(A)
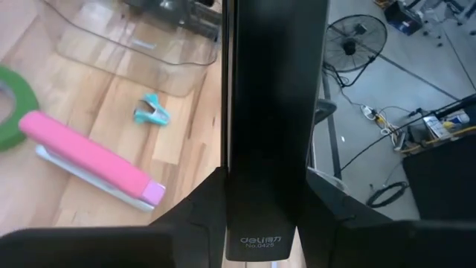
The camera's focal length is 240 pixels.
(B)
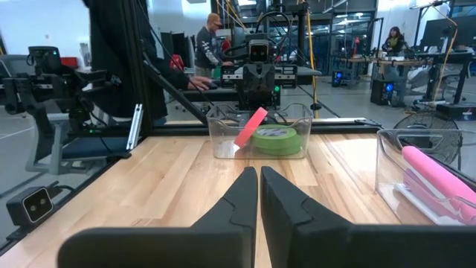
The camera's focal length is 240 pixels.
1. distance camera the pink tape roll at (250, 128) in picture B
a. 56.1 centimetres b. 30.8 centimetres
a. 56.1 centimetres
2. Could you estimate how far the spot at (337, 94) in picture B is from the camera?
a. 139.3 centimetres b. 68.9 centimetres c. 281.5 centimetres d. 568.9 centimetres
d. 568.9 centimetres
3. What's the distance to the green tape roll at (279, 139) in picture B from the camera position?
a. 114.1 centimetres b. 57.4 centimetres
b. 57.4 centimetres
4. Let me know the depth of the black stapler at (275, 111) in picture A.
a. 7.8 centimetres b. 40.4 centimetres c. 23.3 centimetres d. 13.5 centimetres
a. 7.8 centimetres
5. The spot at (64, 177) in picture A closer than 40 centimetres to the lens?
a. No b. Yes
b. Yes
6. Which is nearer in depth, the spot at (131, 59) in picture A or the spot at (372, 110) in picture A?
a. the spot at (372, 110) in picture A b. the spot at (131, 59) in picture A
b. the spot at (131, 59) in picture A
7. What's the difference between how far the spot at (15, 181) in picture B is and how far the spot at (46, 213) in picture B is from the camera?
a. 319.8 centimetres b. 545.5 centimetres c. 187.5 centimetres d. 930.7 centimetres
c. 187.5 centimetres
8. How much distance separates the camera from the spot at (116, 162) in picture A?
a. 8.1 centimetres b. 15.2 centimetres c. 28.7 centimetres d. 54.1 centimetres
c. 28.7 centimetres
